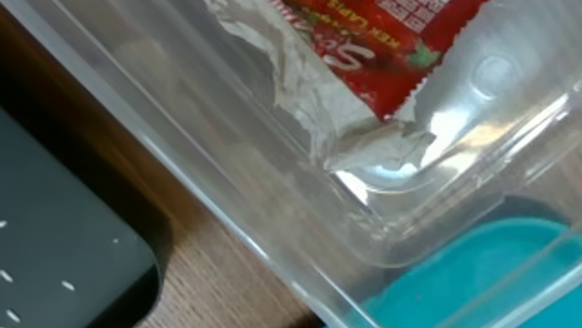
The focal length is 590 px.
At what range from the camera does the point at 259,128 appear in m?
0.263

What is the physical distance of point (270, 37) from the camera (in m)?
0.224

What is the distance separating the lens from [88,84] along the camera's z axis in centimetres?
17.4

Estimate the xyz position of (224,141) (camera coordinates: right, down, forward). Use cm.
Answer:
(-2.8, -1.0, 26.4)

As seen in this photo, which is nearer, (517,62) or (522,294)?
(522,294)

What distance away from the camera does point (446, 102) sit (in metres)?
0.253

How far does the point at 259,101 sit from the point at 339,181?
49 millimetres

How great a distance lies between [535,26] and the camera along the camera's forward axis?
24.2 cm

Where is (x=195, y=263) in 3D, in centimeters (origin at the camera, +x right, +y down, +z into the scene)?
(-4.4, 4.7, 28.5)

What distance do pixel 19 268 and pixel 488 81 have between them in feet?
0.757

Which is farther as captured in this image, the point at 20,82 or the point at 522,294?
the point at 20,82

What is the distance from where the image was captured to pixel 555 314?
27.0 cm

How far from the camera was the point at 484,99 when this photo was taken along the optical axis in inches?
9.87

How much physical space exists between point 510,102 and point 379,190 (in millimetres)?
69

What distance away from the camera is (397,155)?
249 mm

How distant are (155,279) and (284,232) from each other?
0.205 feet

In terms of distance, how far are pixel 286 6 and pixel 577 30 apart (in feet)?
0.438

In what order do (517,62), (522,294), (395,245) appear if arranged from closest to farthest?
(522,294) → (517,62) → (395,245)

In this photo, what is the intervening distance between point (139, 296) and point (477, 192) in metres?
0.165

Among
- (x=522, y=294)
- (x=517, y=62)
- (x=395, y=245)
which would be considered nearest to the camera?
(x=522, y=294)

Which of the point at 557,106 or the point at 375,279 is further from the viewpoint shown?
the point at 375,279

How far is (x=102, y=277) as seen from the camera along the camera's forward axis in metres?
0.288

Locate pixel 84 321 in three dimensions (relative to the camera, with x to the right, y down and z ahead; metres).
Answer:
(-0.098, 0.076, 0.294)
